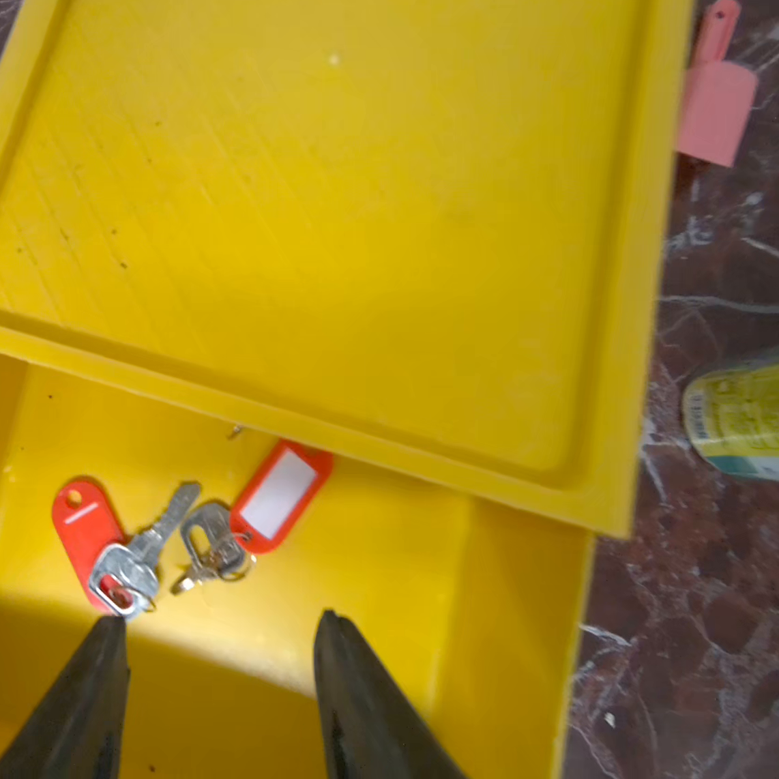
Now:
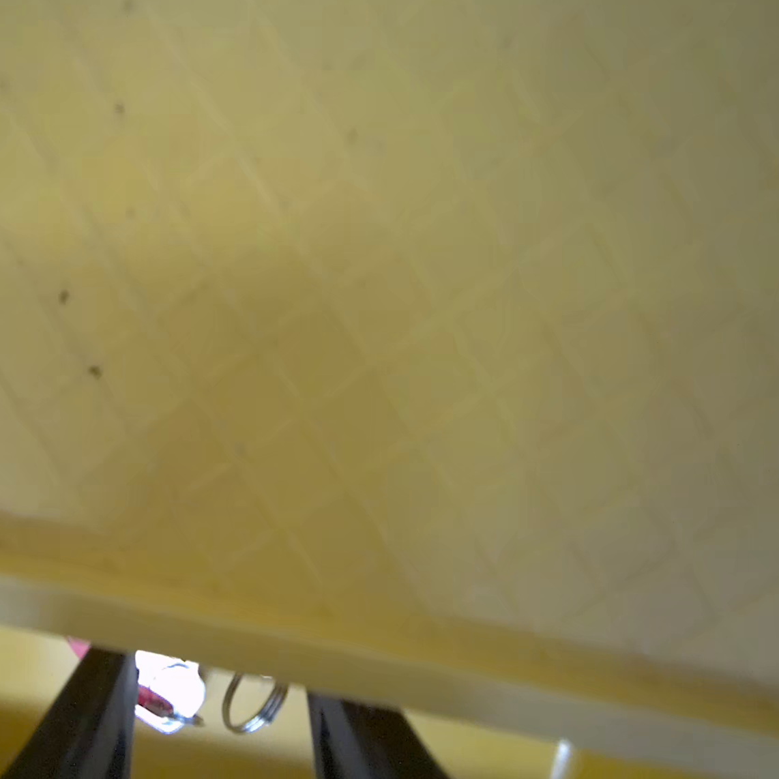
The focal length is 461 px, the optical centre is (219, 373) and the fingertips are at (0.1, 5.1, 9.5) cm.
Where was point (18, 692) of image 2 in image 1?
[12, 590]
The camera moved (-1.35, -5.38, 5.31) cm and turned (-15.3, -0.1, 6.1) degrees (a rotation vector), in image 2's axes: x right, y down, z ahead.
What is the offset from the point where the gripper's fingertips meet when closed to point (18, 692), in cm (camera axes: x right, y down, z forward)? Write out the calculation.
Same point in image 1: (12, 590)
Lens distortion: small
Corrected for the turn = (12, 590) rotated by (15.3, 0.1, -6.1) degrees = (47, 472)
Disparity in y = 472 - 692 = -220 px
Pixels from centre = 472 - 373 = 99 px
Depth = (focal length * move down - pixels from centre * move ahead) / disparity = (461 * (-5.38) - 99 * 5.31) / (-220) = (-2480.18 - 525.69) / (-220) = -3005.87 / (-220) = 13.7 cm
Right of the camera ~ -6.0 cm
Down from the camera ~ 8.9 cm
From the fingertips = (right, down, depth) - fingertips = (-6.0, 8.9, 13.7) - (0.1, 5.1, 9.5) = (-6.1, 3.8, 4.2) cm
Is that point where the fingertips would close? no
